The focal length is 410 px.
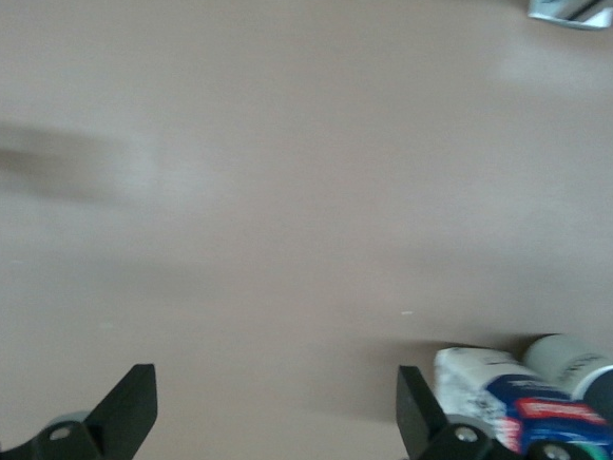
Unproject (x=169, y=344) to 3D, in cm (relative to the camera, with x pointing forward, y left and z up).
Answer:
(46.2, 15.7, -13.1)

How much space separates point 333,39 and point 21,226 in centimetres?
40.8

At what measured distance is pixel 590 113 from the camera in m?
0.441

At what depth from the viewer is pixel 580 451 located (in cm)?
9.7

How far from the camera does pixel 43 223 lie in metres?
0.459

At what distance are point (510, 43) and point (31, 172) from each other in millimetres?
547

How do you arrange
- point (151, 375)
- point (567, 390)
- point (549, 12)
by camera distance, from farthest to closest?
point (549, 12) > point (567, 390) > point (151, 375)

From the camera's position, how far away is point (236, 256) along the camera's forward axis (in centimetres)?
45.6

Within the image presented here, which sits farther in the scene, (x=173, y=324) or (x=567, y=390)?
(x=173, y=324)

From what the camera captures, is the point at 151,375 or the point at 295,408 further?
the point at 295,408

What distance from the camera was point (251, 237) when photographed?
454 millimetres

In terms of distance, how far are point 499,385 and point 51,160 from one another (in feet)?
1.670

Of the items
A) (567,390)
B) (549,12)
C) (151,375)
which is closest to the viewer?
(151,375)

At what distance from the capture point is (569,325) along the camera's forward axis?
45.1cm

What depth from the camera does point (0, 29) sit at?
1.475 feet

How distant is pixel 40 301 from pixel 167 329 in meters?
0.151

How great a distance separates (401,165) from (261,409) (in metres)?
0.318

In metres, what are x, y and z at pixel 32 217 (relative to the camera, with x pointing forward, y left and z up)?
(0.459, 0.313, 0.014)

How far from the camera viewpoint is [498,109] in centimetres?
44.3

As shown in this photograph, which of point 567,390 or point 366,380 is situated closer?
point 567,390

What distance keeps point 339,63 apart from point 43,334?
1.492 feet

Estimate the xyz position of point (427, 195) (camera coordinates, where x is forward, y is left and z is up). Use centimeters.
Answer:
(44.8, -13.2, 3.7)

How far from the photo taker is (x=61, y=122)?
45.3cm
